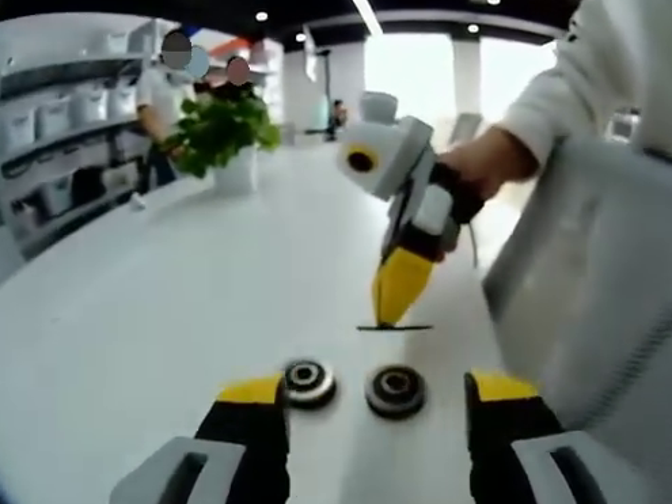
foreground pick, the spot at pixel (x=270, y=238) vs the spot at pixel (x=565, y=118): The spot at pixel (x=565, y=118)
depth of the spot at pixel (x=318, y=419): 7.1 inches
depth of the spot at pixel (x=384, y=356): 9.0 inches
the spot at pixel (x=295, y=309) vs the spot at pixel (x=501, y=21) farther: The spot at pixel (x=501, y=21)
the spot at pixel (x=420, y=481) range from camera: 5.0 inches
